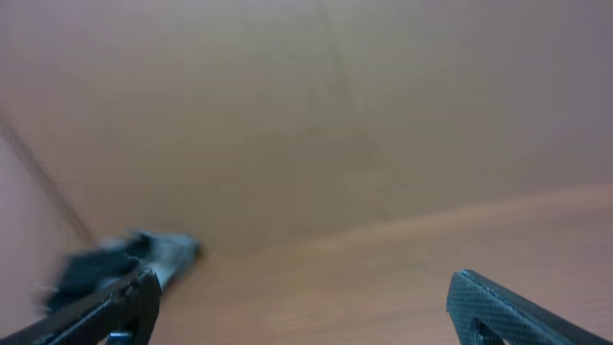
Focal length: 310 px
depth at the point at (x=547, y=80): 48.4 centimetres
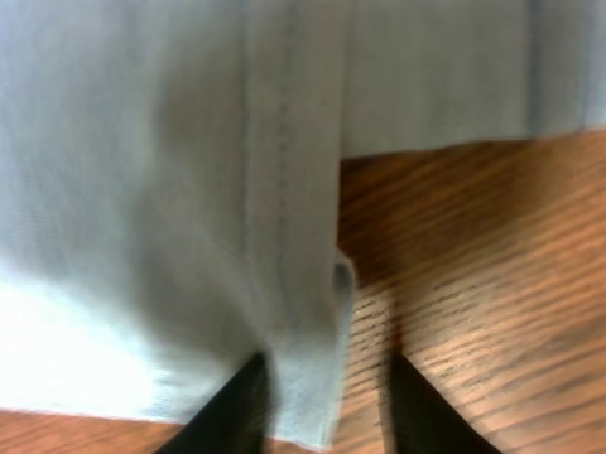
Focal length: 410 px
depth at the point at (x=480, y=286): 8.3 centimetres
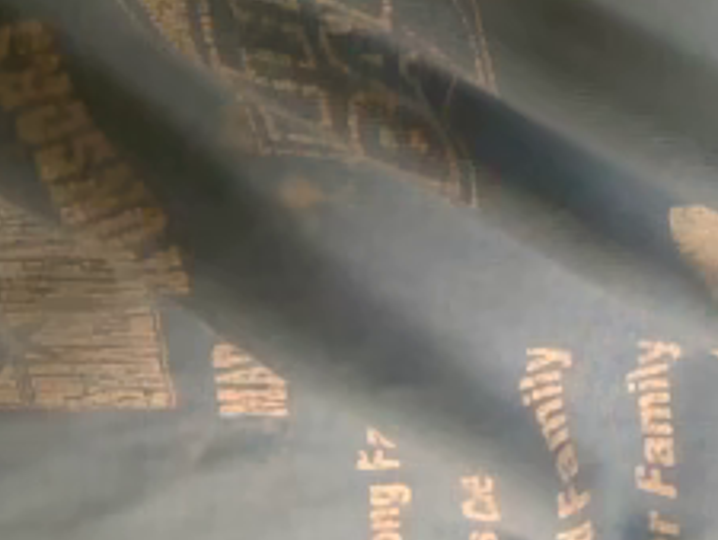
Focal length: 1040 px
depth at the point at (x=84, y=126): 15.1 centimetres
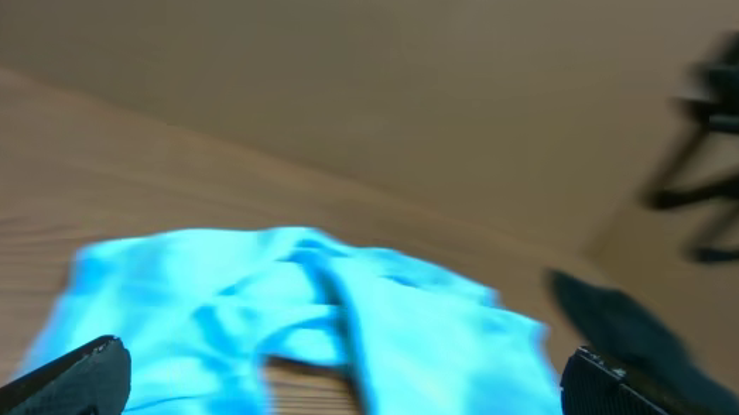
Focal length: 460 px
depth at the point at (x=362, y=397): 35.2 centimetres
